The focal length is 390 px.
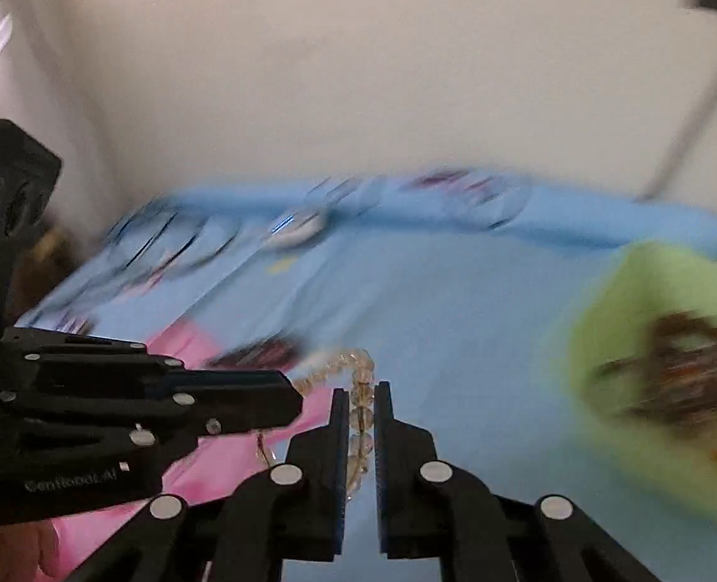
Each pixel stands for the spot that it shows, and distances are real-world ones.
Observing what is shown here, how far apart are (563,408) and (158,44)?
66.6cm

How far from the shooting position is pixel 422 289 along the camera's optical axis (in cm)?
30.6

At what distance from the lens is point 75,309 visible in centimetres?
41.9

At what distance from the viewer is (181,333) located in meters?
0.326

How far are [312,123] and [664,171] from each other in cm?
38.4

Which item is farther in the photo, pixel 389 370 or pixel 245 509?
pixel 389 370

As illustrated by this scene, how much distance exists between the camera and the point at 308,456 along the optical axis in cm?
8.5

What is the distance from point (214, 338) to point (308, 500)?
0.264m

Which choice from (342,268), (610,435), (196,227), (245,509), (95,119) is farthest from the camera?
(95,119)

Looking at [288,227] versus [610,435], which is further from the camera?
[288,227]

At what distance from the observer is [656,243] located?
21.2 cm

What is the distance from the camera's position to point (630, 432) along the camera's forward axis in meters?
0.160

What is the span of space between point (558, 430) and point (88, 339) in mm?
233

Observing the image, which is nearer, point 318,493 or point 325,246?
point 318,493

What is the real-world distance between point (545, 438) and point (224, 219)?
481 millimetres

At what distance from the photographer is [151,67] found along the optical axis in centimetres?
48.3

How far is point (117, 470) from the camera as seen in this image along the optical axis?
7.0 centimetres

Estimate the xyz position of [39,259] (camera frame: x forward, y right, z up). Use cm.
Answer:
(60.1, -65.8, 7.1)

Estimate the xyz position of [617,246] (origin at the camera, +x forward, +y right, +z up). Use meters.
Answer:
(0.293, 0.233, 0.042)

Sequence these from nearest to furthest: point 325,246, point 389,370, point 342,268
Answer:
1. point 389,370
2. point 342,268
3. point 325,246

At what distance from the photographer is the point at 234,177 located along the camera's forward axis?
1.776ft

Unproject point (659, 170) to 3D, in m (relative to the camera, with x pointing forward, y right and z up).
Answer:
(0.268, 0.278, 0.114)

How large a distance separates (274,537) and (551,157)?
14.67 inches
